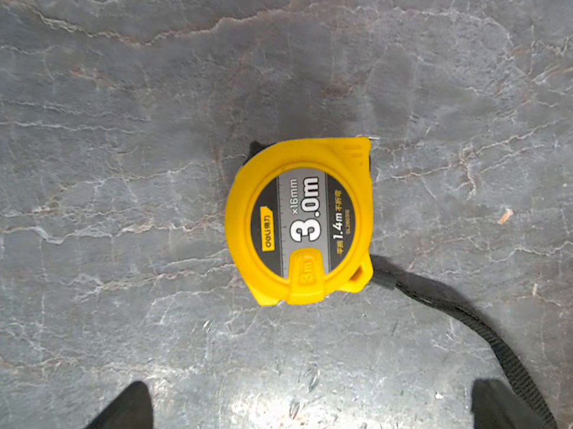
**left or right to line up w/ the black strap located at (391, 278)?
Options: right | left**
right

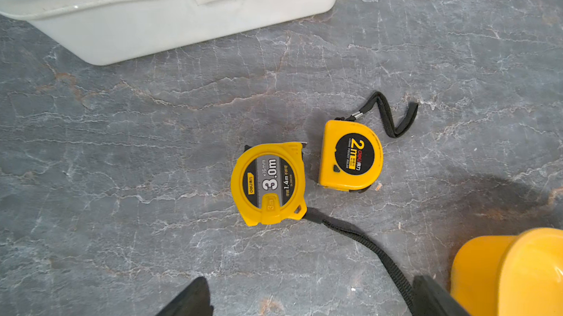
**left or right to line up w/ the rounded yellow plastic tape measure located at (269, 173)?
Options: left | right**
left

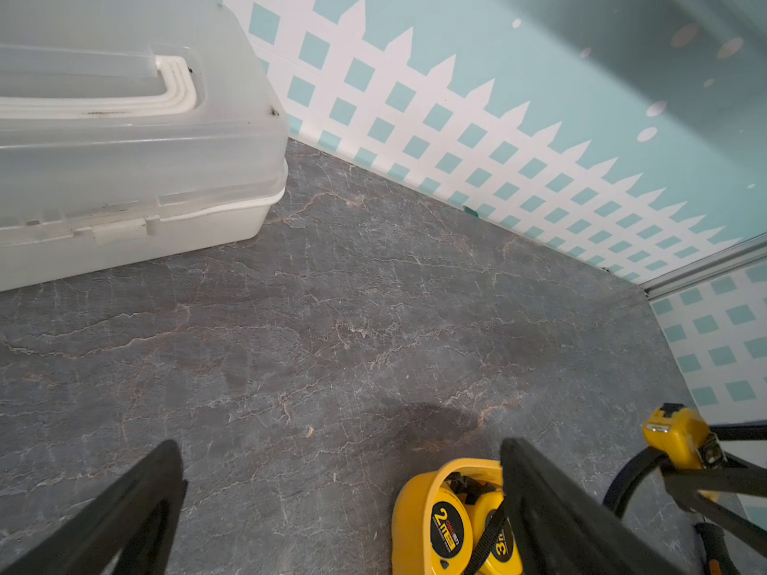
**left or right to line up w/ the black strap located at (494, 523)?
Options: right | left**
right

